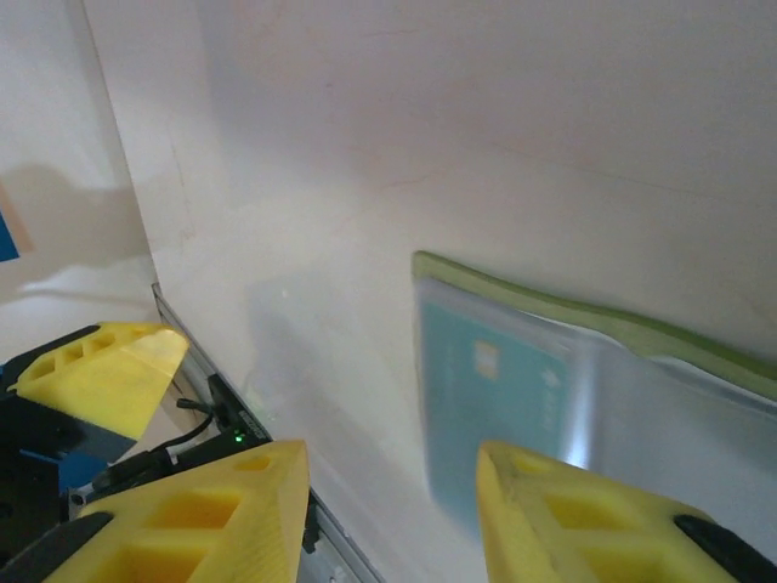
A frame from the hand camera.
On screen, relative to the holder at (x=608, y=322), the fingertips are lower.
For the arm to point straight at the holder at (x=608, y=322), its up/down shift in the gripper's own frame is 0.014 meters up.
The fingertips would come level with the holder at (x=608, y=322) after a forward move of 0.030 meters.
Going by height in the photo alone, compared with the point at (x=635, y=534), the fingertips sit higher.
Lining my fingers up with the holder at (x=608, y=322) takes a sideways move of 0.052 meters right.
